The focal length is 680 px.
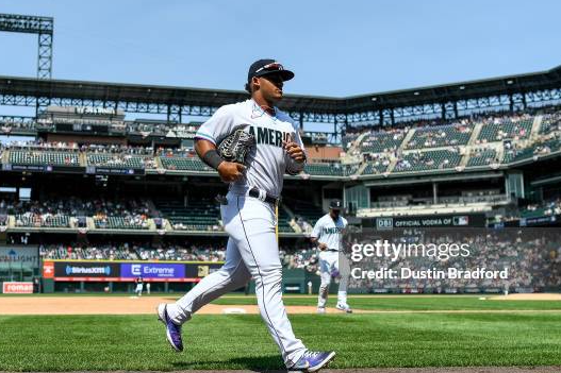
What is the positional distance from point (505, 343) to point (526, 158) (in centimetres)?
4351

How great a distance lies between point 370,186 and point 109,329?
47442 millimetres

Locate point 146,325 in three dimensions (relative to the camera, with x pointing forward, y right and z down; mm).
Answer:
(10762, -2135, 2220)

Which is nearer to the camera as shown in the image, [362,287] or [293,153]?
[293,153]

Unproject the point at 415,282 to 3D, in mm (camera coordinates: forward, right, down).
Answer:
(33252, 6646, 4710)

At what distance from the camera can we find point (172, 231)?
4940 centimetres

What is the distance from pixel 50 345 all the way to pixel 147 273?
1464 inches

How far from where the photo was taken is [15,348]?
7.14 metres

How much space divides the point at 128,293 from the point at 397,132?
98.3 ft

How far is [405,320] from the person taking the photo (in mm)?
12062

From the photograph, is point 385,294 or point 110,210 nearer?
point 385,294

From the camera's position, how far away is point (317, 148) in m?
59.3

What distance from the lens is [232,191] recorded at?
221 inches

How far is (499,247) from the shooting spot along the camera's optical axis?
32444 mm

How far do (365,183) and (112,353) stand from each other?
50.2m

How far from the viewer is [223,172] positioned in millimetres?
5340

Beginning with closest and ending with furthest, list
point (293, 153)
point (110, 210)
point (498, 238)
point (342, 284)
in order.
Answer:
1. point (293, 153)
2. point (342, 284)
3. point (498, 238)
4. point (110, 210)

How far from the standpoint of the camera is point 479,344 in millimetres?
7598

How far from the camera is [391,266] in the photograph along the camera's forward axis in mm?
33282

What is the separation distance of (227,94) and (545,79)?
2551 cm

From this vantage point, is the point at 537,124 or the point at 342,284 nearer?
the point at 342,284

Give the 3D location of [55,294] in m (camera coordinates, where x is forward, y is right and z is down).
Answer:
(38.67, -12.85, 6.21)

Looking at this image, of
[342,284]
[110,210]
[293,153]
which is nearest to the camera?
[293,153]
